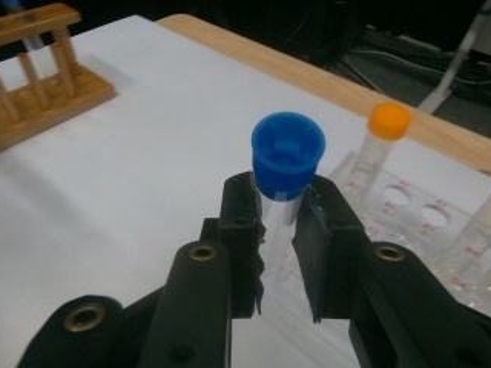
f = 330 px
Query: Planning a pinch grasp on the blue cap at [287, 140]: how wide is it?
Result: 0.014 meters
